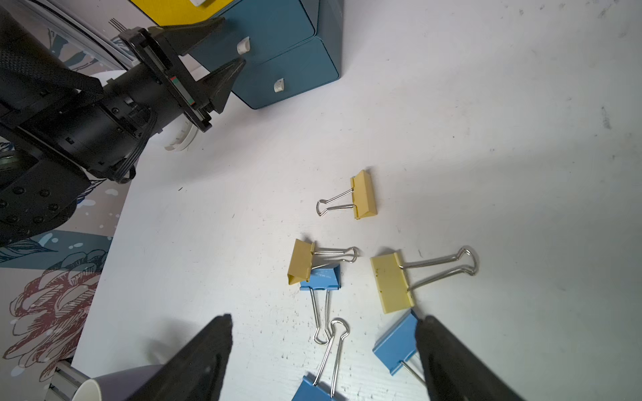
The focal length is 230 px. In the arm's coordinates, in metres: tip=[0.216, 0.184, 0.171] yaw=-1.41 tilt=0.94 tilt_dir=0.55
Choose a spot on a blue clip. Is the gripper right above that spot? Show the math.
Blue clip: at (395, 347)
Going straight down, the gripper lands at: (393, 309)
Offset right in the picture: about -0.002 m
Offset up in the picture: about -0.030 m
Picture right, in the arm's axes = (cos(yaw), sin(yaw)) = (cos(-1.41), sin(-1.41)) = (0.160, -0.987)
Picture up, in the arm's axes = (-sin(yaw), cos(yaw)) = (0.987, 0.160)
Move = offset right * picture right + offset up * picture up = -0.002 * (0.160, -0.987) + (-0.030) * (0.987, 0.160) = (-0.030, -0.003) m
Goal = tip + move = (0.216, 0.184) + (-0.030, -0.003) = (0.186, 0.181) m
Distance to move = sqrt((-0.030)^2 + (-0.003)^2) = 0.030 m
Lined up (within 0.02 m)? 0.030 >= 0.02, so no
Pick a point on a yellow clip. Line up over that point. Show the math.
Yellow clip: at (364, 206)
Going straight down, the gripper lands at: (393, 309)
Offset right in the picture: about -0.023 m
Offset up in the picture: about 0.102 m
Picture right, in the arm's axes = (cos(yaw), sin(yaw)) = (cos(-1.41), sin(-1.41)) = (0.160, -0.987)
Picture up, in the arm's axes = (-sin(yaw), cos(yaw)) = (0.987, 0.160)
Move = offset right * picture right + offset up * picture up = -0.023 * (0.160, -0.987) + 0.102 * (0.987, 0.160) = (0.097, 0.039) m
Goal = tip + move = (0.216, 0.184) + (0.097, 0.039) = (0.313, 0.223) m
Distance to move = sqrt(0.097^2 + 0.039^2) = 0.105 m
Lined up already (within 0.02 m)? 0.105 >= 0.02, so no
